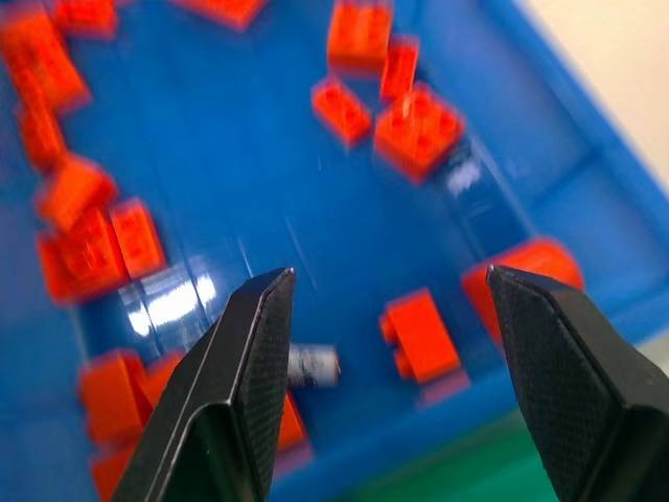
distance to the surface at <527, 256> minus distance to the surface at <578, 391> - 90 millimetres.
camera-nearest of the surface at <54, 45> and the surface at <444, 347> - The surface at <444, 347>.
measured distance the surface at <527, 256> to the surface at <54, 45> - 259 millimetres.
